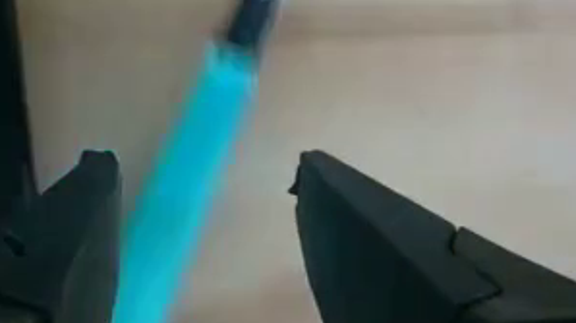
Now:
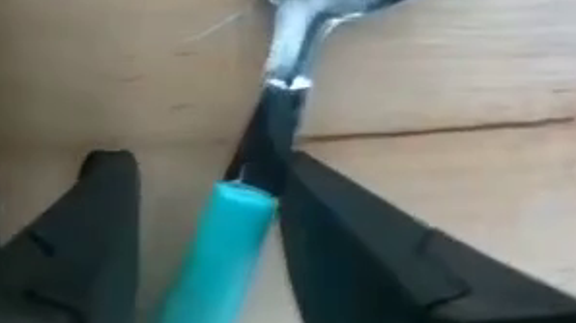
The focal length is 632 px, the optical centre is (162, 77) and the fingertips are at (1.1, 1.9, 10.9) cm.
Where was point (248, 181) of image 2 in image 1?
[234, 56]
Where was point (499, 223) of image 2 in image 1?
[449, 112]
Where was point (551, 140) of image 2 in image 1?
[495, 41]
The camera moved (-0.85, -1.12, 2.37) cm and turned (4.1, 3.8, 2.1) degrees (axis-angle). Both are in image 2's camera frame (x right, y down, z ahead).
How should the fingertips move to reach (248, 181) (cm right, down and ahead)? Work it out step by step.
Same point in image 1: (234, 56)
Lens distortion: small
Without the rotation = (234, 56) rotated by (-4.1, -3.8, -2.1) degrees = (192, 99)
Shift in y = 99 − 181 = -82 px
Pixels from centre = 99 − 77 = 22 px
Depth = (focal length × move down − pixels from centre × move ahead) / shift = (632 × (-1.12) − 22 × 2.37) / (-82) = (-707.84 − 52.14) / (-82) = -759.98 / (-82) = 9.3 cm
Right of the camera = (x − centre x) × depth / focal length = (248 − 162) × 9.3 / 632 = 1.3 cm
Down from the camera = (y − centre y) × depth / focal length = (181 − 77) × 9.3 / 632 = 1.5 cm
From the fingertips = (right, down, depth) − fingertips = (1.3, 1.5, 9.3) − (1.1, 1.9, 10.9) = (0.2, -0.4, -1.6) cm
If I closed now, would that point be between the fingertips? yes
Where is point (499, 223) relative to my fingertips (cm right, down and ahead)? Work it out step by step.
Same point in image 1: (449, 112)
Lens distortion: small
Without the rotation = (449, 112) rotated by (-4.1, -3.8, -2.1) degrees = (403, 146)
Shift in x = 403 − 499 = -96 px
Pixels from centre = 403 − 162 = 241 px
Depth = (focal length × move right − pixels from centre × move ahead) / shift = (632 × (-0.85) − 241 × 2.37) / (-96) = (-537.2 − 571.17) / (-96) = -1108.37 / (-96) = 11.5 cm
Right of the camera = (x − centre x) × depth / focal length = (499 − 162) × 11.5 / 632 = 6.1 cm
Down from the camera = (y − centre y) × depth / focal length = (223 − 77) × 11.5 / 632 = 2.7 cm
From the fingertips = (right, down, depth) − fingertips = (6.1, 2.7, 11.5) − (1.1, 1.9, 10.9) = (5.0, 0.8, 0.6) cm
If I closed now, would that point be between the fingertips? no
